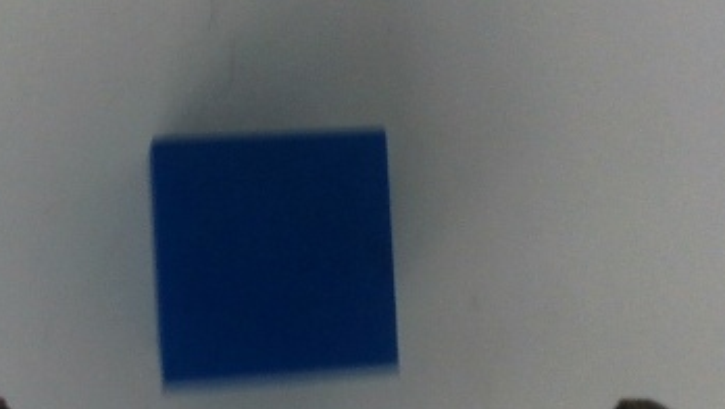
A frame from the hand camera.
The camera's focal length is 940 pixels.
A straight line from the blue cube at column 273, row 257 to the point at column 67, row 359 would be 62mm long.
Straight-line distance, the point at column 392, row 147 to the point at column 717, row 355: 112mm.
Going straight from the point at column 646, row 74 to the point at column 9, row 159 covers 170mm.
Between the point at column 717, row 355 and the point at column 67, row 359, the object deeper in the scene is the point at column 717, row 355.
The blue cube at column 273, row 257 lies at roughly 214mm from the camera.
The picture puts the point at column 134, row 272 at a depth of 233mm.
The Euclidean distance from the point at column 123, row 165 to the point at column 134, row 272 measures 27mm.
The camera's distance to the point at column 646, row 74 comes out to 267mm.
